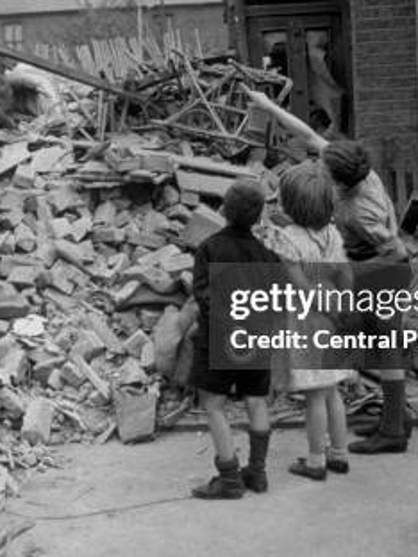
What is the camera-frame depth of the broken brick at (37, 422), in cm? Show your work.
Opposite edges: (42, 396), (33, 443)
True size parallel to the image plane: about 30.7 cm
Size in pixels = sqrt((42 - 33)^2 + (443 - 396)^2) = 48 px
Focal length: about 1060 px
Depth = focal length * true size / size in pixels = 1060 * 30.7 / 48 = 678.0 cm
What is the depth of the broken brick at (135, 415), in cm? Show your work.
Opposite edges: (131, 387), (131, 443)
True size parallel to the image plane: about 37.0 cm
Size in pixels = 443 - 387 = 56 px
Depth = focal length * true size / size in pixels = 1060 * 37.0 / 56 = 700.4 cm
